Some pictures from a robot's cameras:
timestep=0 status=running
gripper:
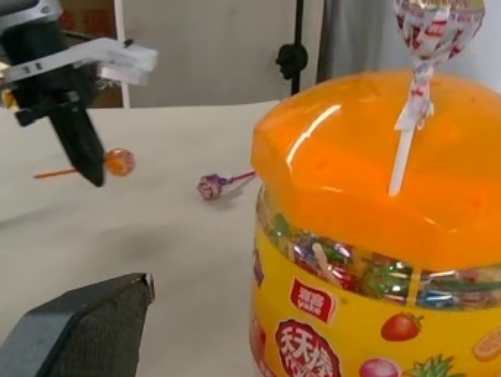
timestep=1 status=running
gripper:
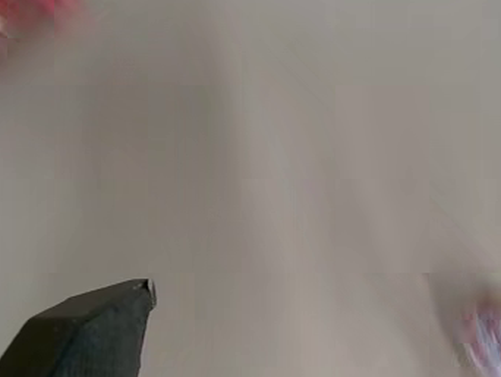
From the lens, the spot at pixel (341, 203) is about 204 millimetres away.
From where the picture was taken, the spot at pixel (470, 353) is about 171 millimetres away.
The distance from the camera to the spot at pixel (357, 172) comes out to 211 millimetres.
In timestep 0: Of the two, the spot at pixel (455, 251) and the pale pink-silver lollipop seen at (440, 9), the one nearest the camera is the pale pink-silver lollipop seen at (440, 9).
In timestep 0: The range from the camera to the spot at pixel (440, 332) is 213 millimetres.
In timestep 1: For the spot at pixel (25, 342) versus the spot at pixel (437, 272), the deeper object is the spot at pixel (437, 272).
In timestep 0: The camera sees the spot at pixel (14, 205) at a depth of 555 millimetres.
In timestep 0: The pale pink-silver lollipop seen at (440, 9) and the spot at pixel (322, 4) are 1135 millimetres apart.
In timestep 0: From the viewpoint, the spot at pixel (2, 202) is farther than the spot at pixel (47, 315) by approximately 485 millimetres.
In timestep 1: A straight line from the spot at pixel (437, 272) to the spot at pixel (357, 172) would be 47 millimetres long.
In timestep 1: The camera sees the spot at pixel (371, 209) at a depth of 202 millimetres.
